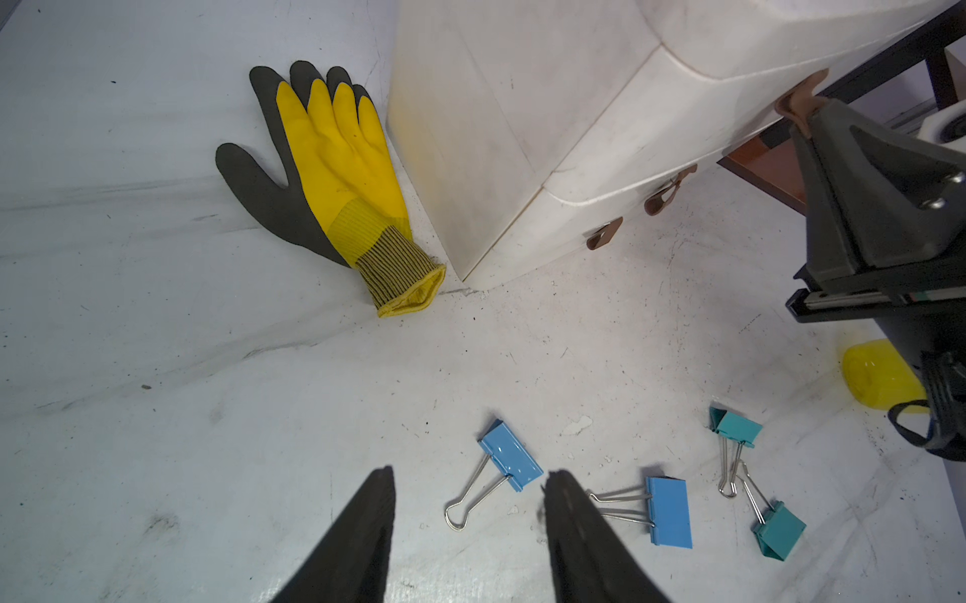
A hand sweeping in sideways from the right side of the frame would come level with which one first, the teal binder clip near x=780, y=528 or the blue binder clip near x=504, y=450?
The teal binder clip

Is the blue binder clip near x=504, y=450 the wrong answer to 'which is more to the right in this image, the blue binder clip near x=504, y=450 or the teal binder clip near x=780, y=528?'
Yes

